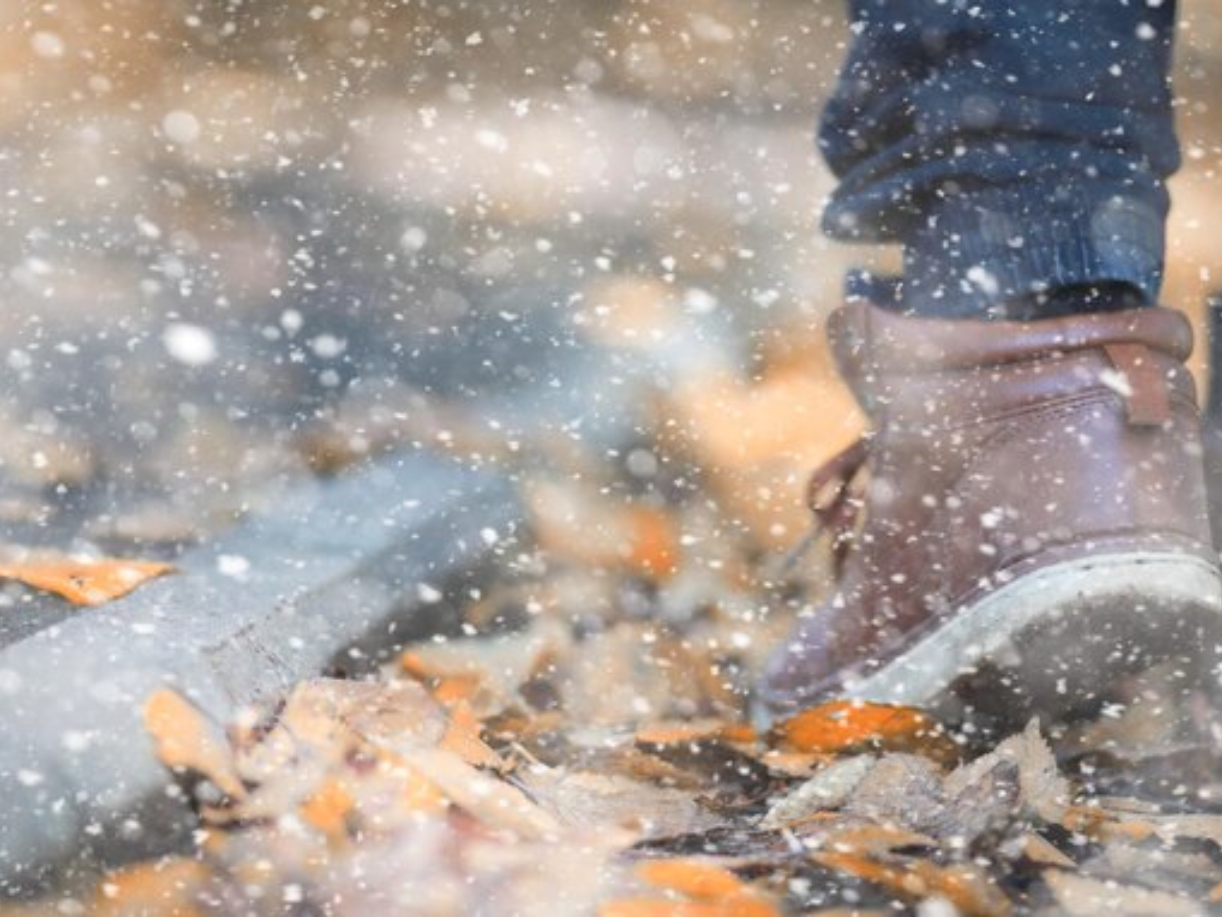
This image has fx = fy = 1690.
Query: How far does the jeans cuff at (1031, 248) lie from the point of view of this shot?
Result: 62.8cm
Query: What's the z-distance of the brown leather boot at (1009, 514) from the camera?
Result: 61.7cm
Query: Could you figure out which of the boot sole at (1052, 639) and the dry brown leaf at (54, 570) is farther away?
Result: The dry brown leaf
